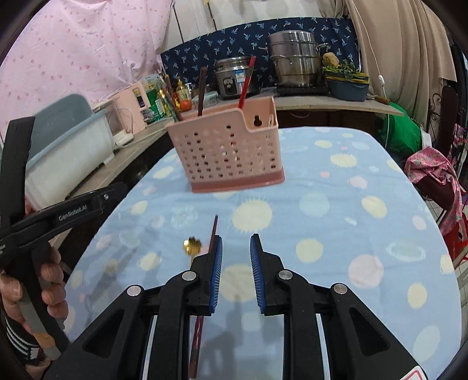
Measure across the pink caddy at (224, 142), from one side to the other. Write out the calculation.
Actual span ≈ 16.0 cm
Edge pixels: (218, 105), (233, 190)
Span in pixels = √((233 − 218)² + (190 − 105)²) = 86 px
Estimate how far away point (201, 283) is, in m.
0.075
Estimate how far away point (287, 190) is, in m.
0.296
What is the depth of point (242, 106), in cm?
28.6
